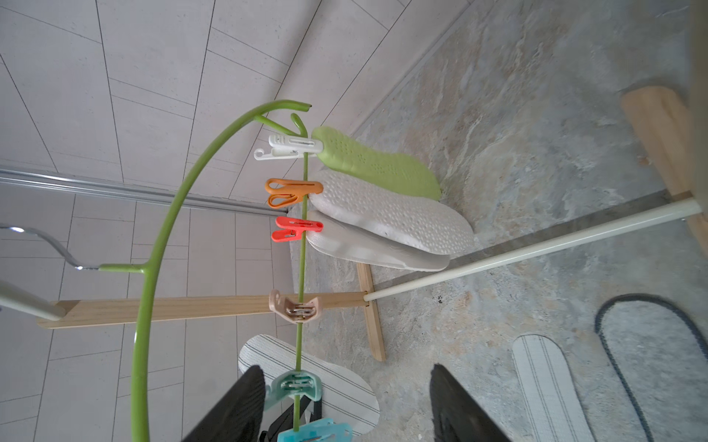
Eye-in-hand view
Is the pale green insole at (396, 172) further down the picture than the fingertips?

No.

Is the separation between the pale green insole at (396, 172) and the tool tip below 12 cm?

No.

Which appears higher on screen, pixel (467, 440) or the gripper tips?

The gripper tips.

